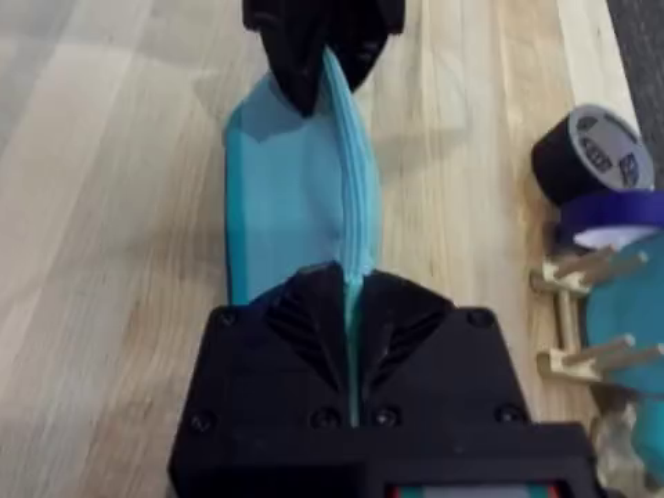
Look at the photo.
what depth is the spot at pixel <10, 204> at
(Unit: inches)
About 11.5 in
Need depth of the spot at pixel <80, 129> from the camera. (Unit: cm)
About 32.5 cm
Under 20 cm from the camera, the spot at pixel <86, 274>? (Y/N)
N
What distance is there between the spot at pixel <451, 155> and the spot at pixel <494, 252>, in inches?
About 3.6 in
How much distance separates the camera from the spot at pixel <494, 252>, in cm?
About 40.0 cm
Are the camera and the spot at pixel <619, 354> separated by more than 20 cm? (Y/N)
Y
